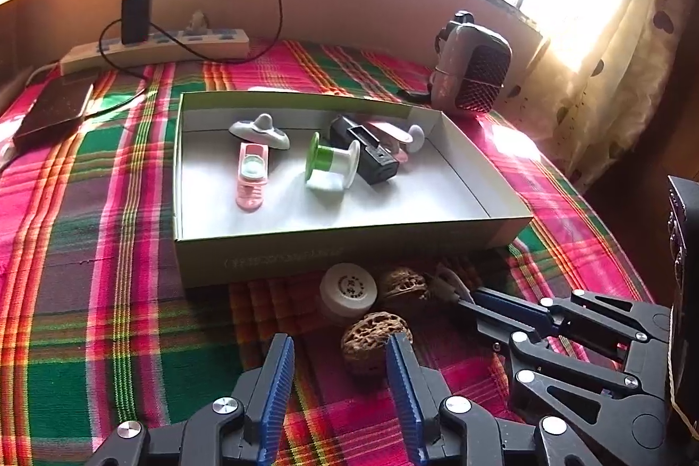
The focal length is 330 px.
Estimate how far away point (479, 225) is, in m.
0.194
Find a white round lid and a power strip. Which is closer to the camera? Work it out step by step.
White round lid: pixel (349, 292), depth ~ 15.1 cm
Power strip: pixel (216, 43), depth ~ 32.1 cm
Depths: 15.1 < 32.1
Answer: white round lid
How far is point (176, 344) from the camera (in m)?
0.131
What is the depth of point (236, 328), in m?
0.145
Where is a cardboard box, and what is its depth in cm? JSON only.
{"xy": [446, 201], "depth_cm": 25.3}
